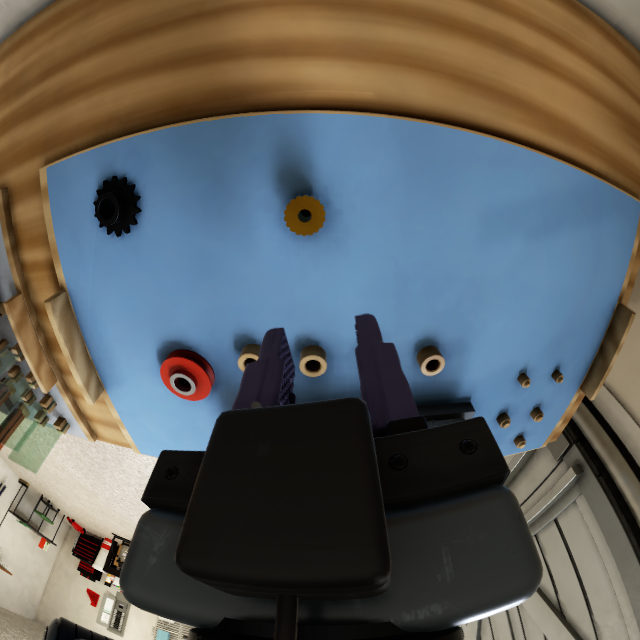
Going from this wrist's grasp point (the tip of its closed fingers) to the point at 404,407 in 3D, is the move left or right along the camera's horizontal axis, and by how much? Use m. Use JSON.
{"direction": "right", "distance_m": 0.025}

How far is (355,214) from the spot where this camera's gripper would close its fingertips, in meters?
0.105

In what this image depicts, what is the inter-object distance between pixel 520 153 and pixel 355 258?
0.563ft

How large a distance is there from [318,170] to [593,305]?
1.118 feet

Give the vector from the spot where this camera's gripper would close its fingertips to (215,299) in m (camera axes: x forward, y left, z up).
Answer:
(0.081, 0.091, 0.030)

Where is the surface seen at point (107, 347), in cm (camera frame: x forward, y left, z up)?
(26.4, 23.6, -3.1)

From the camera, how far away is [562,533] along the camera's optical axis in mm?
417

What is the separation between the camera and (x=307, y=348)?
257 mm

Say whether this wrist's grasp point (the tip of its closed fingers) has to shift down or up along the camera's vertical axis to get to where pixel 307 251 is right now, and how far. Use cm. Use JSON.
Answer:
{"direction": "up", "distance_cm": 6.5}

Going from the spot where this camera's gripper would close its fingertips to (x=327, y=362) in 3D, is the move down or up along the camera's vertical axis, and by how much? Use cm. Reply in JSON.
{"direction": "down", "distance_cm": 2.7}

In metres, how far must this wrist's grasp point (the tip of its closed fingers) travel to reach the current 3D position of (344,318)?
0.092

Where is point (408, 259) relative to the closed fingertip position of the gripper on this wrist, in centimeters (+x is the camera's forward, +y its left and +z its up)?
(6.4, -6.9, 6.1)

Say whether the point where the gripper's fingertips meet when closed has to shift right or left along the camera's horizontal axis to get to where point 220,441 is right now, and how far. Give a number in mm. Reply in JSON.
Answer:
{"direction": "left", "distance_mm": 20}

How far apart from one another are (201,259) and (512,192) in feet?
0.869

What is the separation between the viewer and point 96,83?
0.146 meters

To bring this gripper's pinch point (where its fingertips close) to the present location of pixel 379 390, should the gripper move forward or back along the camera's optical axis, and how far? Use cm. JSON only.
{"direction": "back", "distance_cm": 5.9}

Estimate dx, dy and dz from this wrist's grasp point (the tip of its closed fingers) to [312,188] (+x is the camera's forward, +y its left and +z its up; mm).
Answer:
(39, 7, 107)

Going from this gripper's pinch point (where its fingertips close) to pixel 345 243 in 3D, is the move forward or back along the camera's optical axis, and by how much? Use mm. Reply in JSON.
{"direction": "forward", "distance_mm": 59}

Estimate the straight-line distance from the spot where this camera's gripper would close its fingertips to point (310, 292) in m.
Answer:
0.086

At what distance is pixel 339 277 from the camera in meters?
0.230
